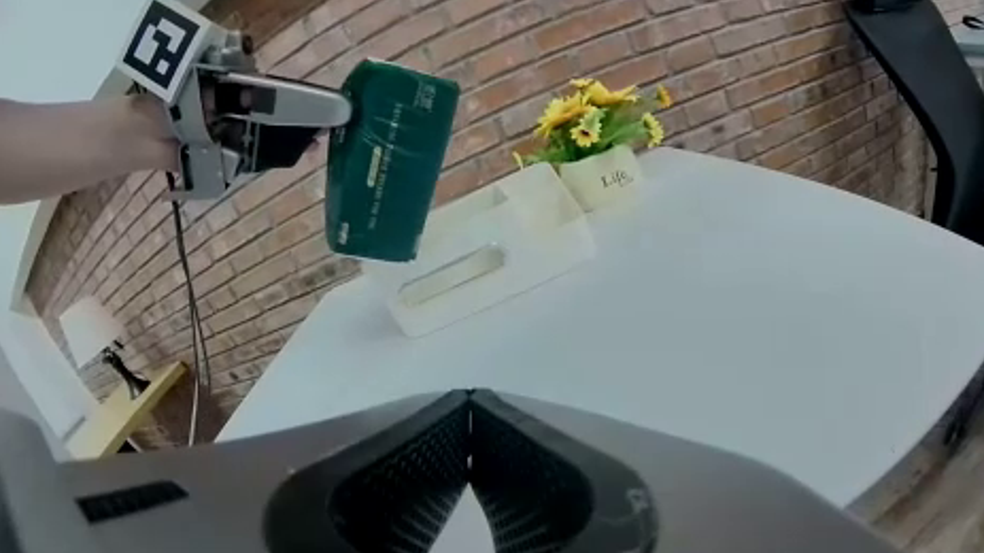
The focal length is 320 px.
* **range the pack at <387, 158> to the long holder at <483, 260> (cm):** 15.0
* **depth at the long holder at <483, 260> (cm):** 33.5
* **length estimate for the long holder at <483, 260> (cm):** 23.9
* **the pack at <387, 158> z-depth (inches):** 9.3
